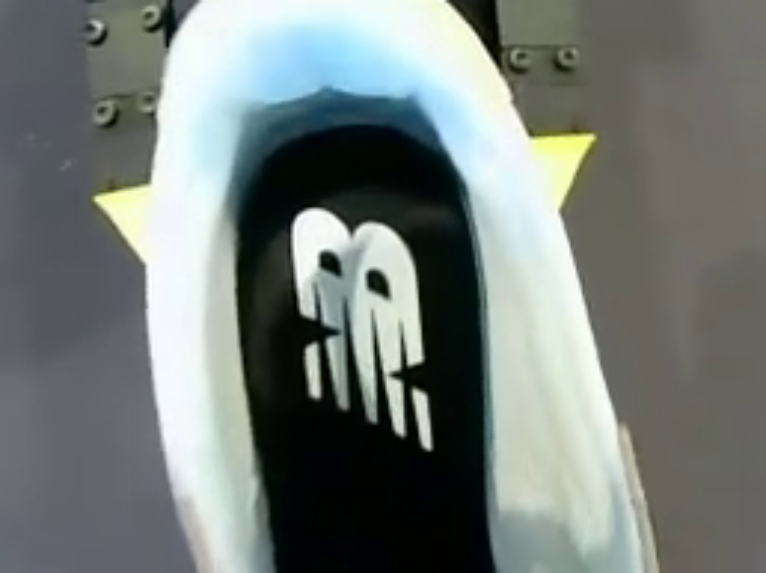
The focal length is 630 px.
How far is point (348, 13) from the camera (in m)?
0.071
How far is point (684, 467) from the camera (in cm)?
19.9
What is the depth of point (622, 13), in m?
0.183
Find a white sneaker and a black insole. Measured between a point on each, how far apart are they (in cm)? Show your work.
White sneaker: at (384, 402), depth ≈ 15.0 cm
Black insole: at (357, 268), depth ≈ 14.2 cm
Gap across the image ≈ 3.2 cm
Depth gap = 15.0 − 14.2 = 0.8 cm
Total distance = √(gap across the image² + depth gap²) = √(3.2² + 0.8²) = 3.3 cm
